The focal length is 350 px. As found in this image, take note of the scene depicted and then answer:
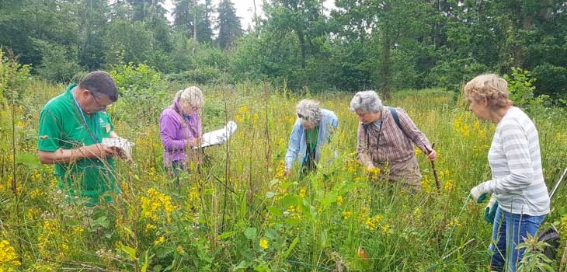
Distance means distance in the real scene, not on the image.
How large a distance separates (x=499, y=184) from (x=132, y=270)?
200 cm

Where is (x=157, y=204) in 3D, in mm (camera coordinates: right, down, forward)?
(-601, 327, 1690)

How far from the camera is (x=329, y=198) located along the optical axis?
171 centimetres

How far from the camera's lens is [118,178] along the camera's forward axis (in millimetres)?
2115

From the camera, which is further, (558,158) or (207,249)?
(558,158)

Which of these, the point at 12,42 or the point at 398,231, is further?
the point at 12,42

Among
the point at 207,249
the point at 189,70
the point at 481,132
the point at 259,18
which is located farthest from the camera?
the point at 189,70

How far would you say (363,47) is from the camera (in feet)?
44.7

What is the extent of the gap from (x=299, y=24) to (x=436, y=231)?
44.8 ft

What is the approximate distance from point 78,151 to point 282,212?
131cm

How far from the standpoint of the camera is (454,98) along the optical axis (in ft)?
32.0

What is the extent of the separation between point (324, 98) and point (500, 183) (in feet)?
27.0

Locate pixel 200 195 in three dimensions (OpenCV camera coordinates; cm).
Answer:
(-44, 32, 189)

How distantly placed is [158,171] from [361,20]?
12.2 metres

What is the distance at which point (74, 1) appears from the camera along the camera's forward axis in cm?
2616

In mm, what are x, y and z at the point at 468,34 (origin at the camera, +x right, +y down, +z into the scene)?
(5310, -2906, 10172)

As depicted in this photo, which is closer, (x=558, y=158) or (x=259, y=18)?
(x=558, y=158)

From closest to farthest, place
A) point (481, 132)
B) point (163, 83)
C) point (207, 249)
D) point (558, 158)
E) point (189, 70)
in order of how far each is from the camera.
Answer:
point (207, 249) → point (558, 158) → point (481, 132) → point (163, 83) → point (189, 70)

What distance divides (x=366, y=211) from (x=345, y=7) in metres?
12.6

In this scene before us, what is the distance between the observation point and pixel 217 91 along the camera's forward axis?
30.8ft

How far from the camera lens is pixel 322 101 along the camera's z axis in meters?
9.22

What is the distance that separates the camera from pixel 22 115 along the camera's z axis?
3865 millimetres

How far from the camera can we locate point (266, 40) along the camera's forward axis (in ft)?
51.9
